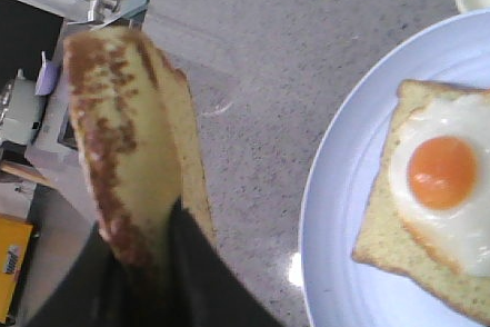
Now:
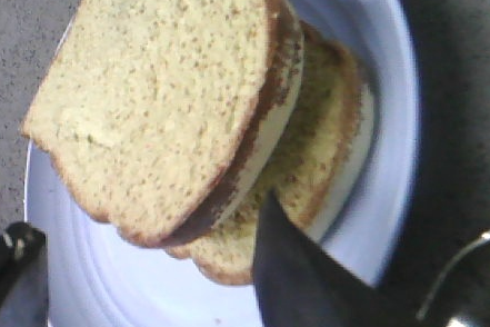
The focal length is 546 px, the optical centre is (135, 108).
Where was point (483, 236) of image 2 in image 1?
out of view
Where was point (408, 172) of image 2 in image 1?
out of view
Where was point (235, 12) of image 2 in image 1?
out of view
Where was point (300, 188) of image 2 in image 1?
out of view
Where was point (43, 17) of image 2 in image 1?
[279, 146]
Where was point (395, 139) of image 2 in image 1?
out of view
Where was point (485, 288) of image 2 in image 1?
out of view
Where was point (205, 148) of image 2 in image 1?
out of view
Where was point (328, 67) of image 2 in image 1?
out of view
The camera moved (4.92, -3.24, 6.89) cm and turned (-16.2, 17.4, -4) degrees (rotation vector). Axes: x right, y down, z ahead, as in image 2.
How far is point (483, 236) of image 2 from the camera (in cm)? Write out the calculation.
Match in image 1: out of view, so can't triangulate
Depth by eye ≈ 16.1 cm
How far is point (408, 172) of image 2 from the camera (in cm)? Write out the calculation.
Match in image 1: out of view, so can't triangulate
Depth by eye ≈ 15.5 cm
